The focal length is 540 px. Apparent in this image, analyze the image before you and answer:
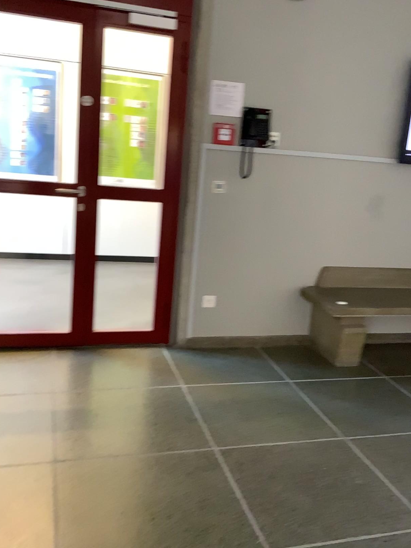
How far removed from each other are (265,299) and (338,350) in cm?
66

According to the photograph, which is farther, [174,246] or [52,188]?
[174,246]

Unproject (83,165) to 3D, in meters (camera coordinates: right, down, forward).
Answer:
(-0.78, -0.69, 3.43)

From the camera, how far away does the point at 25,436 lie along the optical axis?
8.34ft

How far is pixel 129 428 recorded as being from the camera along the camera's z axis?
2.69 metres

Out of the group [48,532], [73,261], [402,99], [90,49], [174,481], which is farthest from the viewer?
[402,99]

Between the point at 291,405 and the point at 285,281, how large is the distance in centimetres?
113

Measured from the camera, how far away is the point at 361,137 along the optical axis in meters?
3.84

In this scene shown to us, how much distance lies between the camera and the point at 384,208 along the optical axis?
13.2 ft

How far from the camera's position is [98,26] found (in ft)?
10.6

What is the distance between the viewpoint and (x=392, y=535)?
81.8 inches

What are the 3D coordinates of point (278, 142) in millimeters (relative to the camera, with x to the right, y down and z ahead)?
(502, -907, 3692)

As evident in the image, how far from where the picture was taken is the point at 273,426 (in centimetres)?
283

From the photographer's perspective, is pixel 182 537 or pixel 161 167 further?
pixel 161 167

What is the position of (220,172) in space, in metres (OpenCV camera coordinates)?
(0.10, -0.68, 3.64)

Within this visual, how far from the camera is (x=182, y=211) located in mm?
3638

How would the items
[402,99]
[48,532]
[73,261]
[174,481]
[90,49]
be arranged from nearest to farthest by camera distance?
1. [48,532]
2. [174,481]
3. [90,49]
4. [73,261]
5. [402,99]

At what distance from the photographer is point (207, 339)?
3889 mm

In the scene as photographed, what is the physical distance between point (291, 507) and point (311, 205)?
2.24 metres

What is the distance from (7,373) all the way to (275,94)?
246 centimetres

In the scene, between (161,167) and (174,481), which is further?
(161,167)

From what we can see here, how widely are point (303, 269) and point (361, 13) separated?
180 cm

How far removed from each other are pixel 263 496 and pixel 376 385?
1468 millimetres
